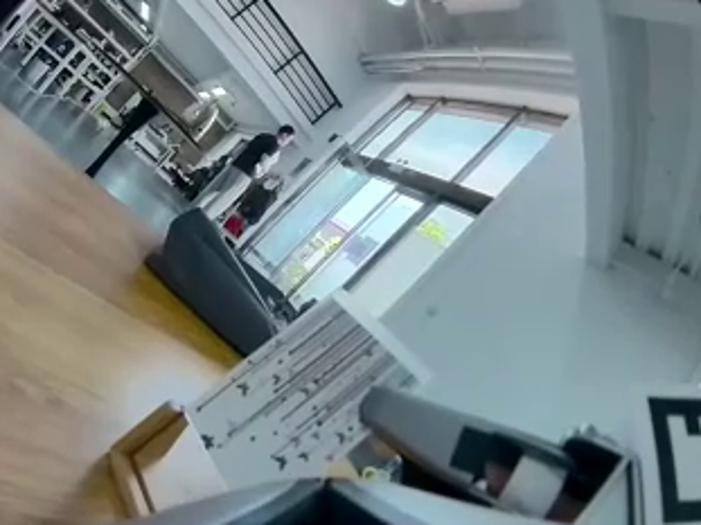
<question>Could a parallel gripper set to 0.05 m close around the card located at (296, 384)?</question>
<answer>nope</answer>
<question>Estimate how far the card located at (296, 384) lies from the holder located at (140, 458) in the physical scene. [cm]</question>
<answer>12.4 cm</answer>
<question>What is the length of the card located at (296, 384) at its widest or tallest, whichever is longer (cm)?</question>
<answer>13.7 cm</answer>
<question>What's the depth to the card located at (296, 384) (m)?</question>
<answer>0.205 m</answer>
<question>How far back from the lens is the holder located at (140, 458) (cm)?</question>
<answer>21.2 cm</answer>
